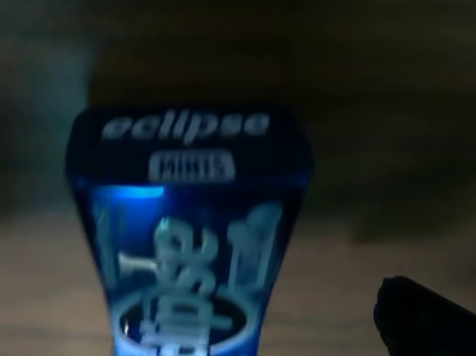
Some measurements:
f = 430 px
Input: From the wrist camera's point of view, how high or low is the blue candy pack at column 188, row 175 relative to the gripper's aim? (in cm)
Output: Up: 3.7 centimetres
